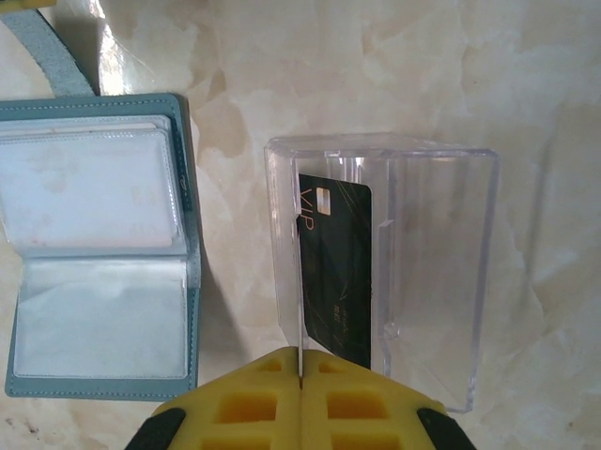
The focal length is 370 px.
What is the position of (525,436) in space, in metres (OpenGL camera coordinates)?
(0.137, -0.127, -0.223)

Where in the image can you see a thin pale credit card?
[299, 282]

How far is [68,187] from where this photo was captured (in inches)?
7.12

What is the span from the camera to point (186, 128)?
18.0 centimetres

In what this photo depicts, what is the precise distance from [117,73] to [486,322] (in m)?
0.229

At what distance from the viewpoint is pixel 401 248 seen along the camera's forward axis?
191 millimetres

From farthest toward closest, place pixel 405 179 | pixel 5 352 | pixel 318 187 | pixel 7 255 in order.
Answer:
1. pixel 5 352
2. pixel 7 255
3. pixel 405 179
4. pixel 318 187

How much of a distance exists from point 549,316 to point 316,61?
0.179 meters

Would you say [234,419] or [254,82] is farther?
[254,82]

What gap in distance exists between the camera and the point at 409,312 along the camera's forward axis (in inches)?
7.95

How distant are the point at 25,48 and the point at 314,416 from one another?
0.210m

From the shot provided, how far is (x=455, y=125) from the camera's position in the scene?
0.559ft

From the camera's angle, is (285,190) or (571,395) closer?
(285,190)

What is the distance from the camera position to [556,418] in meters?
0.217

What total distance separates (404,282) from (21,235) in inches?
7.98

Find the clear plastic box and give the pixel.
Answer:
(441, 282)

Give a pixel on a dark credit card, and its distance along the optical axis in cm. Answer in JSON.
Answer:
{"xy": [337, 272], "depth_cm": 15.3}

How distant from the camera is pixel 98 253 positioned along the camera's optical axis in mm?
191

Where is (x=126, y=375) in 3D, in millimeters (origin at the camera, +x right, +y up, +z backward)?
(-90, -76, -189)

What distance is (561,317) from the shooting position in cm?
19.7
